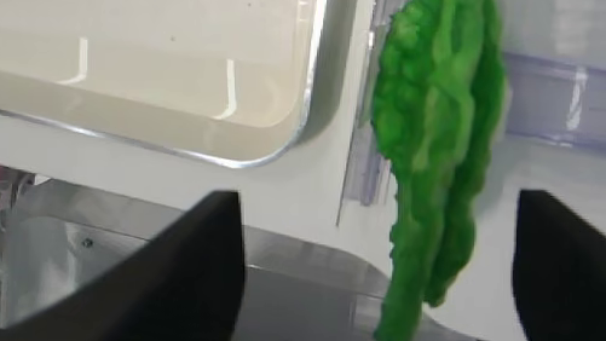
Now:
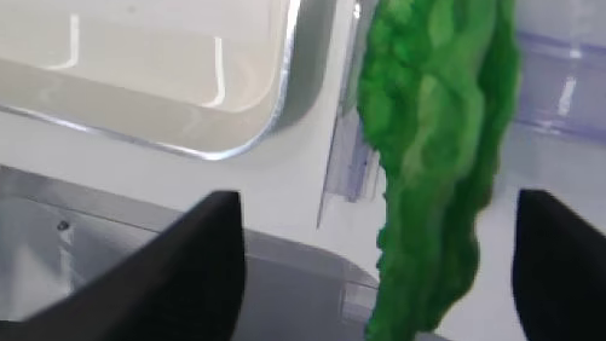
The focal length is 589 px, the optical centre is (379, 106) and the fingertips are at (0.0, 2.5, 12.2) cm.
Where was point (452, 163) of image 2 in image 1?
[451, 151]
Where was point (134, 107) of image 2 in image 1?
[169, 122]
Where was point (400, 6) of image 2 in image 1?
[408, 33]
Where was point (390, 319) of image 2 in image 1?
[402, 274]
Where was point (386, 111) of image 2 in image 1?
[396, 125]
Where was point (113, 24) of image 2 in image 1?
[152, 51]
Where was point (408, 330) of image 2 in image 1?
[417, 284]
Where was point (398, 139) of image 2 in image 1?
[407, 147]
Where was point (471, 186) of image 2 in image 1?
[472, 174]
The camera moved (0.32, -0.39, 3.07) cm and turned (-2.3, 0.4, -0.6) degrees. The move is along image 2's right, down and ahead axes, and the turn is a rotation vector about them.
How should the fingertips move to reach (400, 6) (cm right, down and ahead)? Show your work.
Same point in image 1: (408, 33)
Lens distortion: small
With the camera's turn undone = (408, 33) rotated by (2.3, -0.4, 0.6) degrees = (405, 9)
Shift in x = 405 − 400 = 5 px, too small to triangulate
Depth ≈ 19.6 cm
Right of the camera = (x − centre x) × depth ÷ focal length = (400 − 379) × 19.6 ÷ 589 = 0.7 cm
Down from the camera = (y − centre y) × depth ÷ focal length = (6 − 106) × 19.6 ÷ 589 = -3.3 cm
From the fingertips = (right, down, depth) − fingertips = (0.7, -3.3, 19.6) − (0.0, 2.5, 12.2) = (0.7, -5.8, 7.4) cm
Between the fingers? no
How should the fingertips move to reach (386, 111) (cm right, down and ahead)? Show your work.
Same point in image 1: (396, 125)
Lens distortion: small
With the camera's turn undone = (396, 125) rotated by (2.3, -0.4, 0.6) degrees = (392, 102)
Shift in y = 102 − 111 = -9 px, too small to triangulate
Depth ≈ 20.8 cm
Right of the camera = (x − centre x) × depth ÷ focal length = (386 − 379) × 20.8 ÷ 589 = 0.2 cm
Down from the camera = (y − centre y) × depth ÷ focal length = (111 − 106) × 20.8 ÷ 589 = 0.2 cm
From the fingertips = (right, down, depth) − fingertips = (0.2, 0.2, 20.8) − (0.0, 2.5, 12.2) = (0.2, -2.3, 8.6) cm
Between the fingers? no
